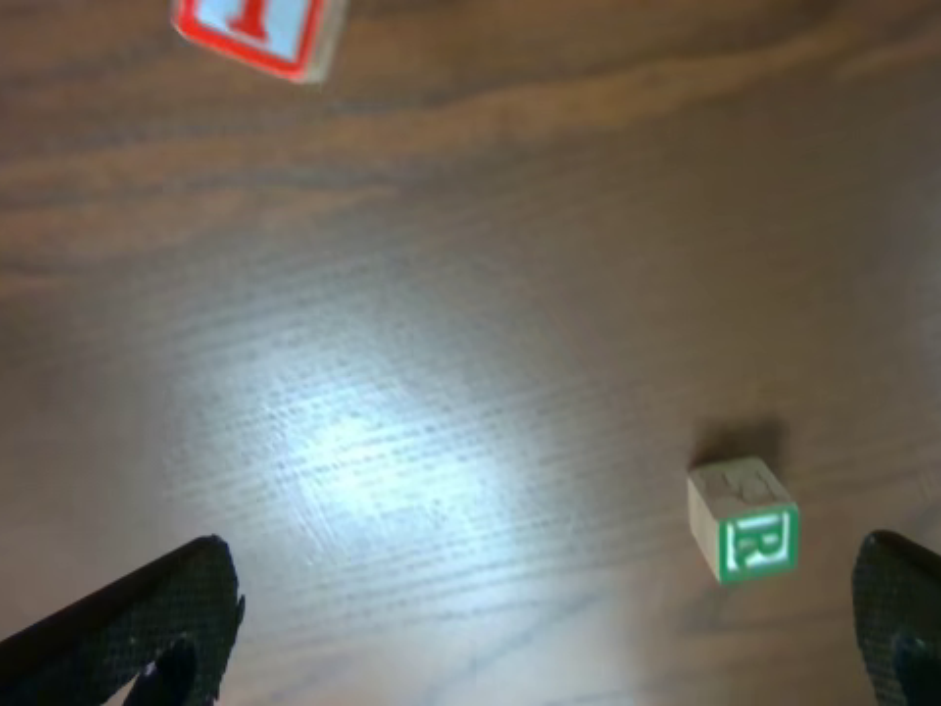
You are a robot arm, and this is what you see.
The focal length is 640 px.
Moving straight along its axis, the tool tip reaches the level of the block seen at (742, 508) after 110 millimetres.
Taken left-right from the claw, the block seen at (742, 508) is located 73 millimetres right.
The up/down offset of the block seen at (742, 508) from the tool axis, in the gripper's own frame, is 74 millimetres down.
